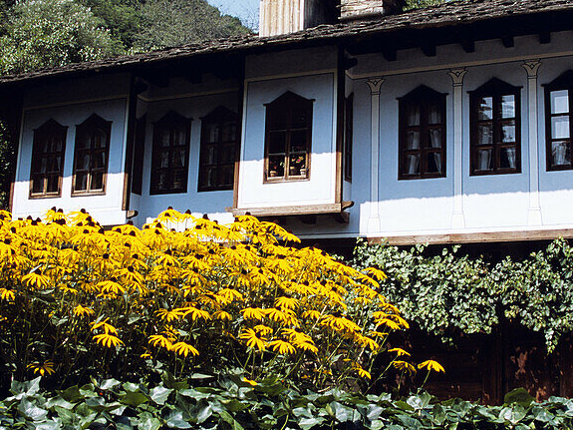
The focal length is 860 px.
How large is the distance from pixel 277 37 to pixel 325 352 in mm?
7002

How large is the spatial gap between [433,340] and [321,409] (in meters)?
8.10

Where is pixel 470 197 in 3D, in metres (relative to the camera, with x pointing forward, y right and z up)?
(11.88, 2.55, 0.25)

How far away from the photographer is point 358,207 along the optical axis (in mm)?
12640

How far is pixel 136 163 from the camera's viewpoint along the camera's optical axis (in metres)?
14.6

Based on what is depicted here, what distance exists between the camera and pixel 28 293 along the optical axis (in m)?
5.78

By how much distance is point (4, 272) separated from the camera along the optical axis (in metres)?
5.69

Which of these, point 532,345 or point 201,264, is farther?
point 532,345

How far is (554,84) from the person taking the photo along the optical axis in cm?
1166

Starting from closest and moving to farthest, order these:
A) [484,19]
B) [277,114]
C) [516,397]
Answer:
1. [516,397]
2. [484,19]
3. [277,114]

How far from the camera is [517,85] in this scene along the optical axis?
1188 centimetres

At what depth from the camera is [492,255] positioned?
11.8 m

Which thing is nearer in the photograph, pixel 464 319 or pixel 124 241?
pixel 124 241

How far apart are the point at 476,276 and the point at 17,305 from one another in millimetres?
7007

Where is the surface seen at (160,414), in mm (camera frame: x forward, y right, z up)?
(4213, -602, -955)

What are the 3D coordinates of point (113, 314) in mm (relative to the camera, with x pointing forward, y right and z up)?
(5952, -1179, -676)

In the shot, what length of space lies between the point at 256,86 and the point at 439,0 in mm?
18440

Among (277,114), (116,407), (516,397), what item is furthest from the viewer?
(277,114)

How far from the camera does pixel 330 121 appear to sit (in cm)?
1258

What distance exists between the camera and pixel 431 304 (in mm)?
11384

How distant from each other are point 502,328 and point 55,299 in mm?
7909

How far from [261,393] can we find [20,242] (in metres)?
2.14

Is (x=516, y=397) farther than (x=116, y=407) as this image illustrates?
Yes
